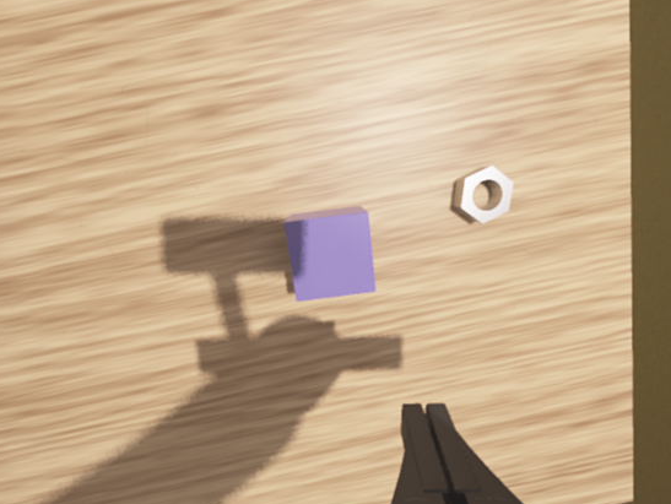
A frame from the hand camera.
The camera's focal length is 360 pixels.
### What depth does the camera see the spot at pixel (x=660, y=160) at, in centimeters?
Approximately 97.3 centimeters.

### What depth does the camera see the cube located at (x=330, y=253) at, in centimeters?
Approximately 20.9 centimeters.

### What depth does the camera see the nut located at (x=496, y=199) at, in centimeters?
Approximately 24.5 centimeters.

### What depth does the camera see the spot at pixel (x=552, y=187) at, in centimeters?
Approximately 25.3 centimeters.

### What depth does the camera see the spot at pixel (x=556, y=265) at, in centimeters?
Approximately 26.5 centimeters.

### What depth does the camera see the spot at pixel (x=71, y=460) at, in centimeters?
Approximately 28.4 centimeters.

